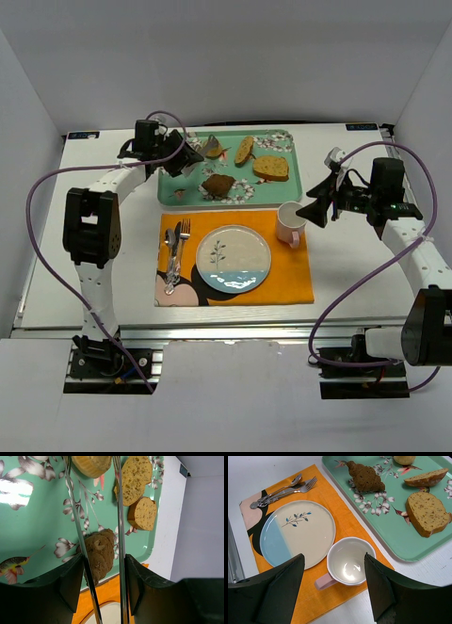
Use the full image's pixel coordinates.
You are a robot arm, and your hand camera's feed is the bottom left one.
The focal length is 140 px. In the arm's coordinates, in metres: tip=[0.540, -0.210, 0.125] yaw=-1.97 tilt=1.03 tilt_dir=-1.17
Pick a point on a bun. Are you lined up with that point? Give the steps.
Bun: at (93, 463)
Where the gripper would land if it went straight down: (57, 543)
Gap right in the picture ≈ 0.034 m
Gap up in the picture ≈ 0.112 m
Picture right, in the arm's axes = (cos(yaw), sin(yaw)) = (cos(-1.97), sin(-1.97)) = (-0.389, -0.921)
Picture up, in the arm's axes = (-sin(yaw), cos(yaw)) = (0.921, -0.389)
Move = gap right × picture right + gap up × picture up = 0.034 × (-0.389, -0.921) + 0.112 × (0.921, -0.389) = (0.090, -0.075) m
Goal = tip + move = (0.540, -0.210) + (0.090, -0.075) = (0.630, -0.285) m
Length of the move = √(0.090² + (-0.075)²) = 0.117 m
Lined up (within 0.02 m)? 0.117 ≥ 0.02, so no
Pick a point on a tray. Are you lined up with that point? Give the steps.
Tray: at (35, 525)
Where the gripper would land if it went straight down: (57, 543)
Gap right in the picture ≈ -0.031 m
Gap up in the picture ≈ 0.029 m
Picture right, in the arm's axes = (cos(yaw), sin(yaw)) = (cos(-1.97), sin(-1.97)) = (-0.389, -0.921)
Picture up, in the arm's axes = (-sin(yaw), cos(yaw)) = (0.921, -0.389)
Move = gap right × picture right + gap up × picture up = -0.031 × (-0.389, -0.921) + 0.029 × (0.921, -0.389) = (0.039, 0.017) m
Goal = tip + move = (0.540, -0.210) + (0.039, 0.017) = (0.579, -0.193) m
Length of the move = √(0.039² + 0.017²) = 0.043 m
Lined up (within 0.02 m)? 0.043 ≥ 0.02, so no
